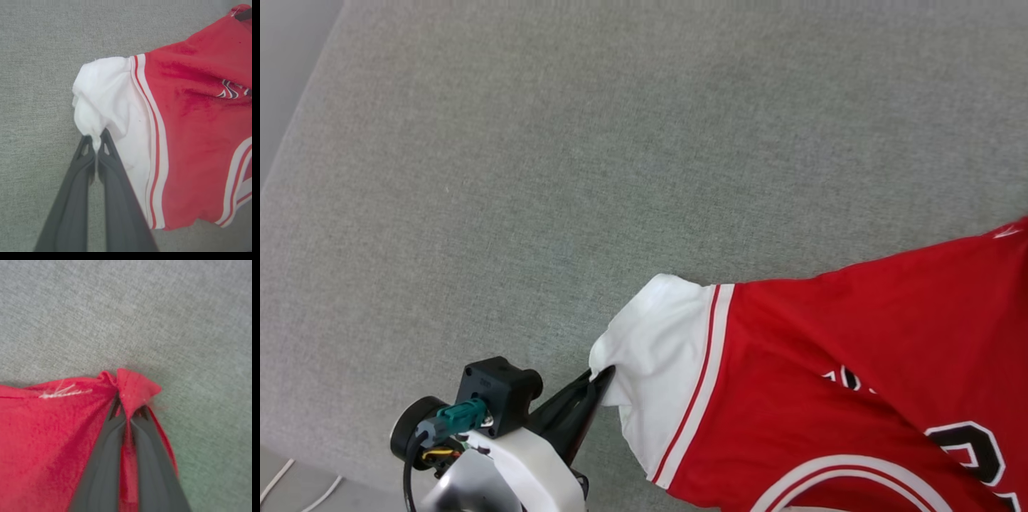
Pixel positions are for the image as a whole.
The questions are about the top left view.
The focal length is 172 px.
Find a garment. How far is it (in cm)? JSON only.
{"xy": [194, 115], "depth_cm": 18.2}
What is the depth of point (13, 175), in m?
0.140
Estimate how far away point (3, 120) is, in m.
0.150
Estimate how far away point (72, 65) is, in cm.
17.9
